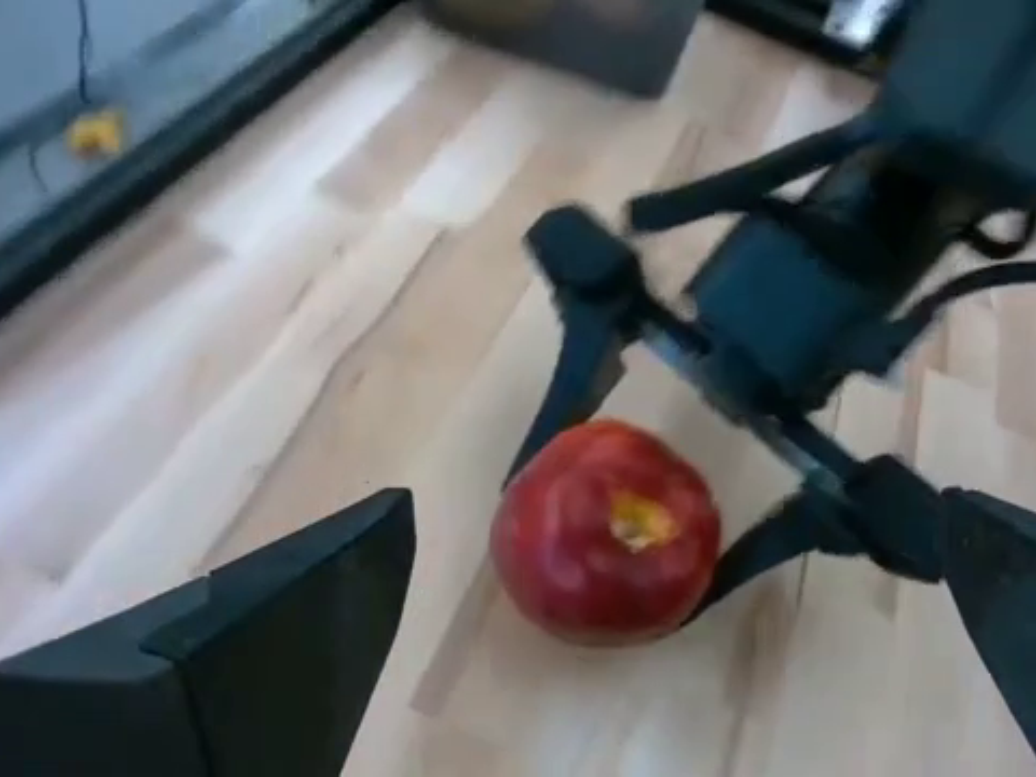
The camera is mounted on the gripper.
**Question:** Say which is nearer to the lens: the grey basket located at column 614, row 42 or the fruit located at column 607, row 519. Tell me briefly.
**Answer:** It's the fruit.

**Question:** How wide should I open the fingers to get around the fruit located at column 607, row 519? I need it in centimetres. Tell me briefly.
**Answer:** Around 7.1 cm, I'd say.

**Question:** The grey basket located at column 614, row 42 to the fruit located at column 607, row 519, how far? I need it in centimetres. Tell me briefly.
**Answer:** Somewhere around 35.7 cm.

